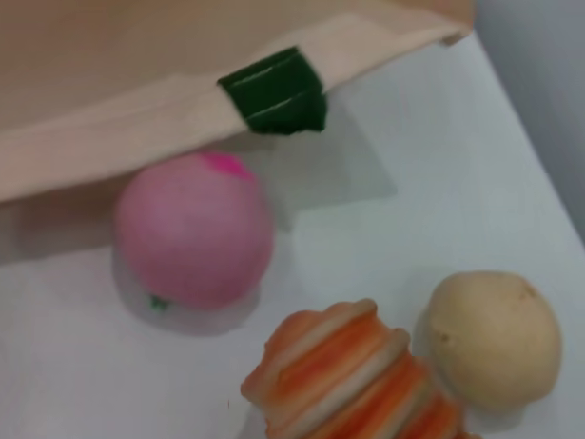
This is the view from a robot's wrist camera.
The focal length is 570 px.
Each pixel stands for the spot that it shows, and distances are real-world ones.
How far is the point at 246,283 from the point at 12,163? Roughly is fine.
Best guess: 10 cm.
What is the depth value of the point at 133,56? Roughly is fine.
Somewhere near 28 cm.
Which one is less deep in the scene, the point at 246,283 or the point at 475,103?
The closer one is the point at 246,283.
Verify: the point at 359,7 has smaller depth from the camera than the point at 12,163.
No
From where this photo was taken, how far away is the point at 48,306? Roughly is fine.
It's roughly 22 cm from the lens.
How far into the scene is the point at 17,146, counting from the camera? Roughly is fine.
Approximately 22 cm.
